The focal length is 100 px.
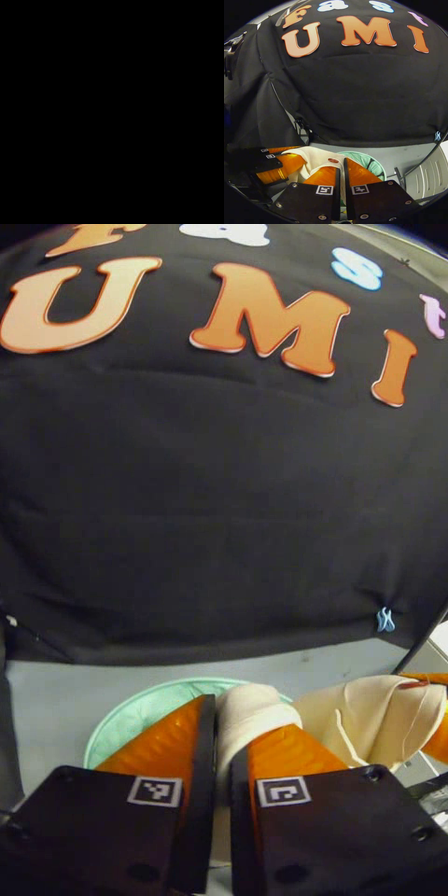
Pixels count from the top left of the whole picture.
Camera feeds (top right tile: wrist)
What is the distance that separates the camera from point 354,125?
849mm

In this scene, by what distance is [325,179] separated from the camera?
0.085m

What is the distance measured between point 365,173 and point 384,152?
0.960 meters

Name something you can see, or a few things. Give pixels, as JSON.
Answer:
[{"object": "white slatted panel", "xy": [432, 178]}, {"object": "garment", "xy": [314, 157]}, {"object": "green hamper", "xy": [371, 163]}]

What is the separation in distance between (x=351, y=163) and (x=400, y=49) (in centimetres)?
77.5

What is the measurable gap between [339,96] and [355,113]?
0.198 m

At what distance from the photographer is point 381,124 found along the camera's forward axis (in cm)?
79.6

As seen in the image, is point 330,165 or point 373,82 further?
point 373,82

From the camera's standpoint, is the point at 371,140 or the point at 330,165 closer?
the point at 330,165

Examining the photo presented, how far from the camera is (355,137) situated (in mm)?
930

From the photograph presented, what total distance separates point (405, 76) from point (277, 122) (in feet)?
3.605

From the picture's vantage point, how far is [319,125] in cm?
91.2

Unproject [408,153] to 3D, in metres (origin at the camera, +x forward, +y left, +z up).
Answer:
(0.762, -0.762, -0.492)

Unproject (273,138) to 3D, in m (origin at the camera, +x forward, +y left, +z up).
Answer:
(0.725, 0.548, -0.260)

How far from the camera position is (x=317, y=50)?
0.555 metres

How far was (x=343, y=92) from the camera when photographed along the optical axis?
0.704 metres

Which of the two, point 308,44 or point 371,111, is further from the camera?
point 371,111

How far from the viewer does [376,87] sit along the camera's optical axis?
63.9 centimetres
